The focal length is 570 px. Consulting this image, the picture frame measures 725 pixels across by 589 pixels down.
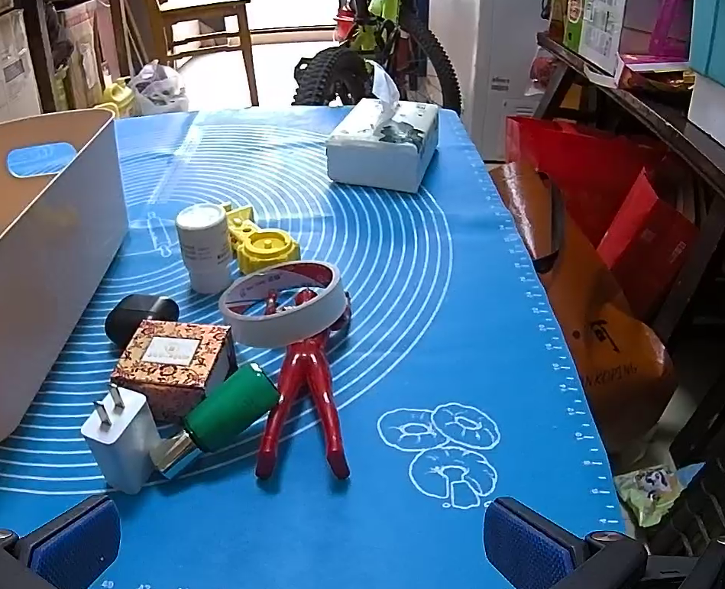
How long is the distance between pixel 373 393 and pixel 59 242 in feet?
0.722

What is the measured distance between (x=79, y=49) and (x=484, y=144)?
1.243 metres

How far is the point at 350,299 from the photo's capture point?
0.403m

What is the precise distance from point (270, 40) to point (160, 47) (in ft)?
3.902

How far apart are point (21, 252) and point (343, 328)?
20.9 centimetres

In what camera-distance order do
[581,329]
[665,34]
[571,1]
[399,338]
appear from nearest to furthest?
1. [399,338]
2. [581,329]
3. [665,34]
4. [571,1]

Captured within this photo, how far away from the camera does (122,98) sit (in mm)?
1673

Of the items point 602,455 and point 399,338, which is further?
point 399,338

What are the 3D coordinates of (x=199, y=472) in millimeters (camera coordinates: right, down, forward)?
(-86, 93, 282)

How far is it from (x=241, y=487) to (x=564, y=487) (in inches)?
6.74

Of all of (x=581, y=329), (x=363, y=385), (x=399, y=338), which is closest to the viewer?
(x=363, y=385)

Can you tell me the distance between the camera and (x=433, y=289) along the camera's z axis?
1.365 feet

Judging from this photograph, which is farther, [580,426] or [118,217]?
[118,217]

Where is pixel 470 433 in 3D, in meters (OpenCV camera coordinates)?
(0.061, 0.076, 0.309)

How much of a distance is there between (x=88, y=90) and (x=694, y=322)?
1698 millimetres

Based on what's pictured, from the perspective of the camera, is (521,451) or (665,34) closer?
(521,451)

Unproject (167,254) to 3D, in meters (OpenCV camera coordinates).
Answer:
(-0.158, -0.036, 0.450)

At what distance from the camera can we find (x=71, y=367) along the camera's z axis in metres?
0.342

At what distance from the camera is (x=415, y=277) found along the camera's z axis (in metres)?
0.425

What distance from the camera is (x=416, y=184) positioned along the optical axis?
0.526m

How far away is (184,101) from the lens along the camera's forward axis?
1.832 metres

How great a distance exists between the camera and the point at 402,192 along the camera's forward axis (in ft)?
1.762

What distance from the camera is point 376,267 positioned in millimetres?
435
